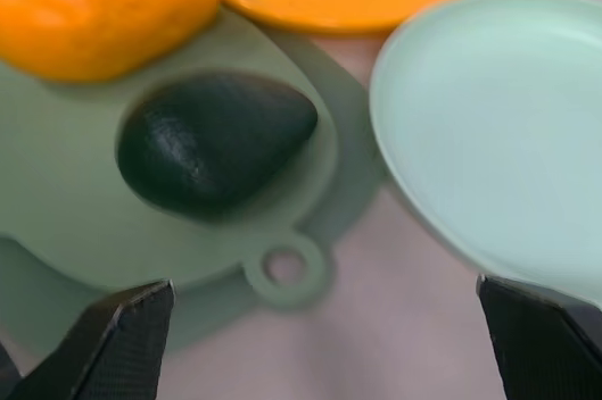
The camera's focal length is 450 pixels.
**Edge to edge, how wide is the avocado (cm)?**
Approximately 5.6 cm.

